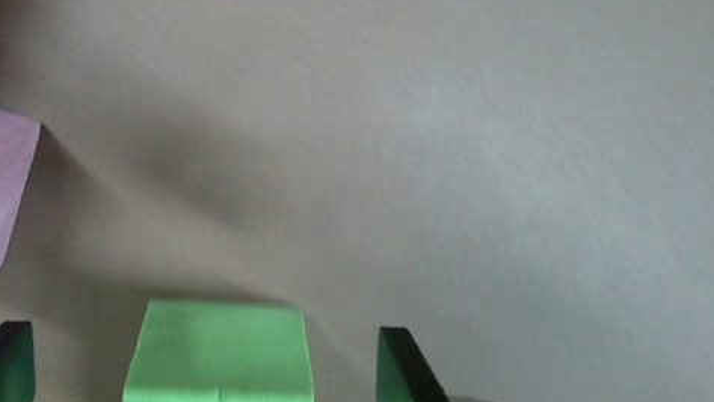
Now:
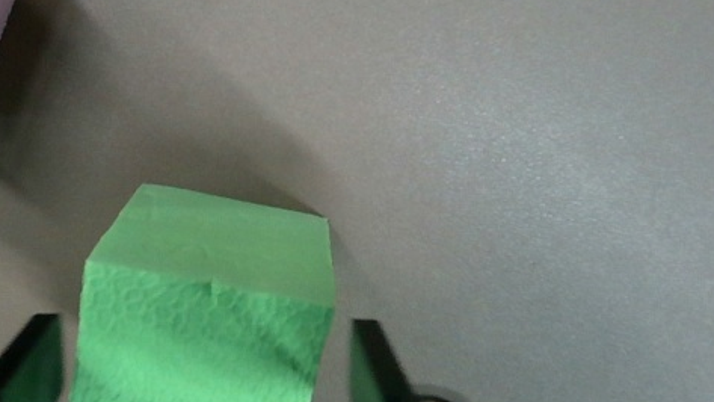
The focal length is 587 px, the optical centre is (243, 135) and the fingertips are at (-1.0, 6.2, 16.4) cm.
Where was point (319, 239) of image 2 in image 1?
[297, 334]
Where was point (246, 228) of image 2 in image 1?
[238, 333]
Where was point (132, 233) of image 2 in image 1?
[152, 355]
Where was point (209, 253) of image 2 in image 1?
[213, 365]
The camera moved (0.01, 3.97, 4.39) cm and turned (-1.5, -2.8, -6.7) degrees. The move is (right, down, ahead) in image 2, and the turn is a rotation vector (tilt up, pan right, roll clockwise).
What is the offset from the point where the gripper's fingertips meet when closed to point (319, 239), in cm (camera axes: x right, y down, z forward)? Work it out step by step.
Match in image 1: (297, 334)
Lens distortion: small
Without the rotation = (297, 334) rotated by (1.5, 2.8, 6.7) degrees = (303, 325)
Disparity in y = 325 - 239 = 86 px
Pixels from centre = 325 - 135 = 190 px
Depth = (focal length · move down - pixels from centre · move ahead) / disparity = (587 · 3.97 - 190 · 4.39) / 86 = (2330.39 - 834.1) / 86 = 1496.29 / 86 = 17.4 cm
Right of the camera = (x - centre x) · depth / focal length = (319 - 243) · 17.4 / 587 = 2.3 cm
Down from the camera = (y - centre y) · depth / focal length = (239 - 135) · 17.4 / 587 = 3.1 cm
From the fingertips = (right, down, depth) - fingertips = (2.3, 3.1, 17.4) - (-1.0, 6.2, 16.4) = (3.3, -3.1, 1.0) cm
Between the fingers? no
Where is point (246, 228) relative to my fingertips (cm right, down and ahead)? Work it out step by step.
Match in image 1: (238, 333)
Lens distortion: small
Without the rotation = (238, 333) rotated by (1.5, 2.8, 6.7) degrees = (245, 316)
Disparity in y = 316 - 228 = 88 px
Pixels from centre = 316 - 135 = 181 px
Depth = (focal length · move down - pixels from centre · move ahead) / disparity = (587 · 3.97 - 181 · 4.39) / 88 = (2330.39 - 794.59) / 88 = 1535.8 / 88 = 17.5 cm
Right of the camera = (x - centre x) · depth / focal length = (246 - 243) · 17.5 / 587 = 0.1 cm
Down from the camera = (y - centre y) · depth / focal length = (228 - 135) · 17.5 / 587 = 2.8 cm
From the fingertips = (right, down, depth) - fingertips = (0.1, 2.8, 17.5) - (-1.0, 6.2, 16.4) = (1.1, -3.4, 1.1) cm
Between the fingers? no
